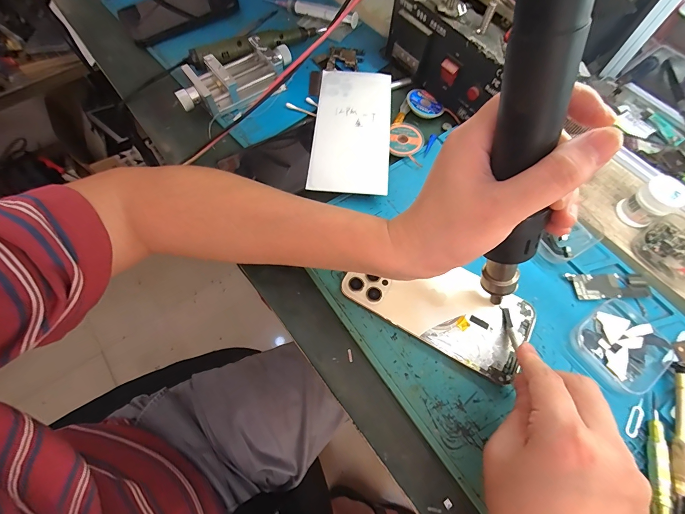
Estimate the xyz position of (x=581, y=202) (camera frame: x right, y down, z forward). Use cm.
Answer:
(25.3, -5.8, 33.8)

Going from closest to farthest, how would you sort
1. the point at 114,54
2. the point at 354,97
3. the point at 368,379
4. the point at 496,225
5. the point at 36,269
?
the point at 496,225 → the point at 36,269 → the point at 368,379 → the point at 354,97 → the point at 114,54

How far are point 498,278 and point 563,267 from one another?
0.338 feet

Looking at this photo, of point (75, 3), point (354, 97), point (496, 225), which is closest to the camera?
point (496, 225)

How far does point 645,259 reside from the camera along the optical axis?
1.018 feet

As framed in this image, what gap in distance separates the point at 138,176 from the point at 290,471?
17.27 inches

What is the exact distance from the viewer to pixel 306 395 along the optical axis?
0.440 m

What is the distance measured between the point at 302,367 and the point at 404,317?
0.234 meters

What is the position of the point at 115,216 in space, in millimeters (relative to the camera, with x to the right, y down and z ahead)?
(-168, -30, 236)

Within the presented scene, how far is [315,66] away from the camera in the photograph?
0.398 metres

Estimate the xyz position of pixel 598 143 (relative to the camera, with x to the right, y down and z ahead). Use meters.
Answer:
(0.122, -0.054, 0.151)

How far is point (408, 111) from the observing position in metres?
0.380

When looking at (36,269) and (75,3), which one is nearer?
(36,269)

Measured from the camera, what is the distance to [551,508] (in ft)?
0.523

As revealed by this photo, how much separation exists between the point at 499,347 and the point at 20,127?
5.151 ft

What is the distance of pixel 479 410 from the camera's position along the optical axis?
0.823 ft

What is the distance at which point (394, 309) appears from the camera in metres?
0.275

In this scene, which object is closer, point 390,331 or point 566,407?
point 566,407

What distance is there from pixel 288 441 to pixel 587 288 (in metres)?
0.404

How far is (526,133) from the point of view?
15.6 cm

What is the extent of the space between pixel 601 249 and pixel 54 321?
1.495 ft

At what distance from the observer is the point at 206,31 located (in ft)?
1.390

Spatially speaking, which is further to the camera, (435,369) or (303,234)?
(435,369)
